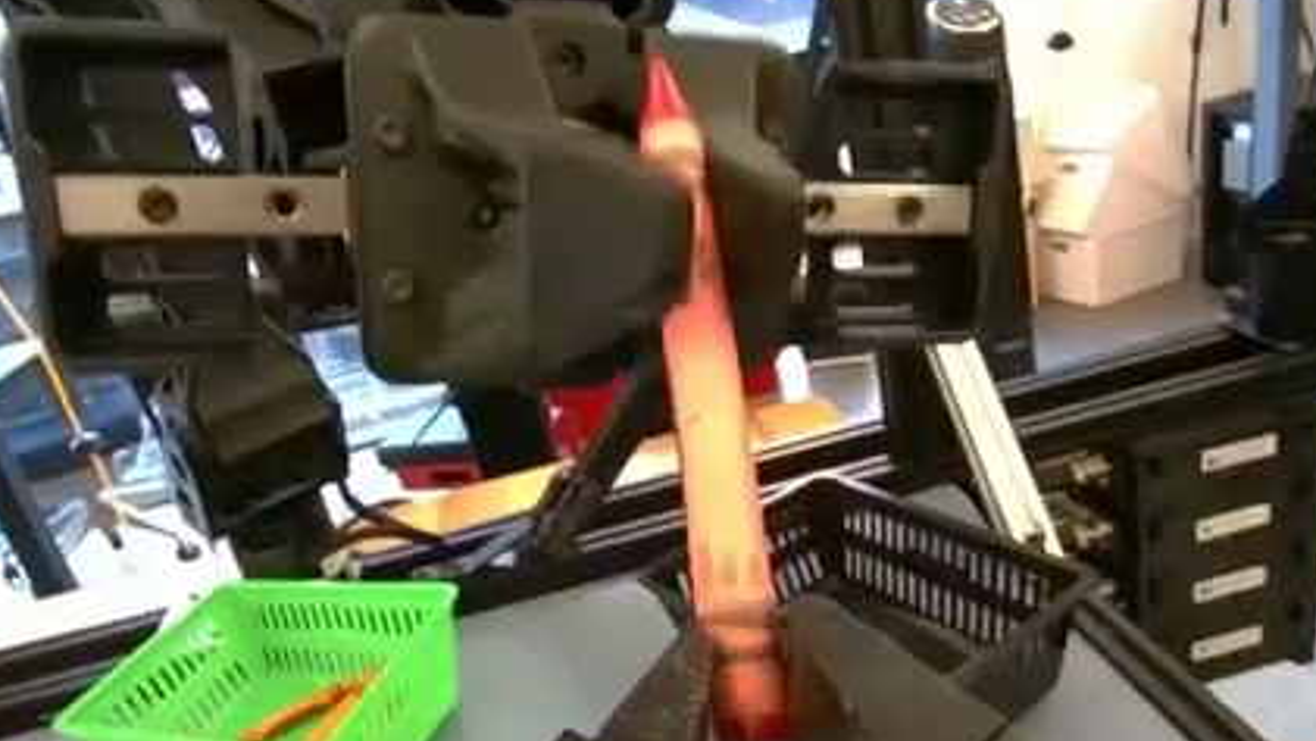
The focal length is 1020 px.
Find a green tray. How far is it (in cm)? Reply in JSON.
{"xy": [270, 639], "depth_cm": 52.0}
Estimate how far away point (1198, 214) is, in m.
2.905
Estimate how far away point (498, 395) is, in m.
0.910
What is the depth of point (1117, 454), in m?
0.569
